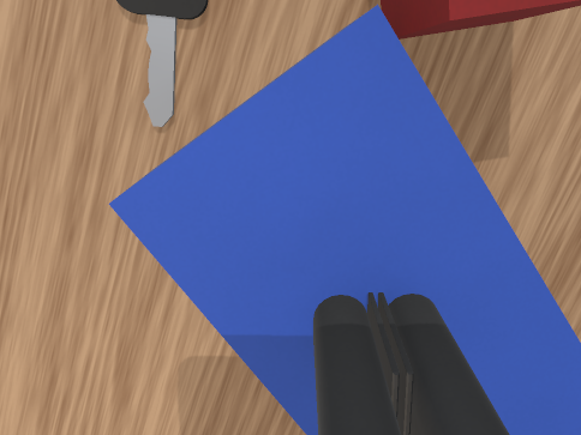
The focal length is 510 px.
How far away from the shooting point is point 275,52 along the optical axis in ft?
0.387

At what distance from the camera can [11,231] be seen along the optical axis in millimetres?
127

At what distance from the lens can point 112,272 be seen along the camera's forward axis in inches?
5.15

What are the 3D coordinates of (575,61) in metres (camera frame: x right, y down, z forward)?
(0.068, -0.037, 0.121)

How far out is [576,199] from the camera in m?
0.130

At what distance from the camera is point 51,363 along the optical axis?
137mm

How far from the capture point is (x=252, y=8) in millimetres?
115

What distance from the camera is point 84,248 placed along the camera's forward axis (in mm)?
129

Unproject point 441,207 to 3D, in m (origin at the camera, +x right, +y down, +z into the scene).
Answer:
(0.027, -0.002, 0.091)

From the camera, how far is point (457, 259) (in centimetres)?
9.4

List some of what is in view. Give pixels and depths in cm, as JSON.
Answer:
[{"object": "block", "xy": [357, 225], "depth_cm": 9.2}]
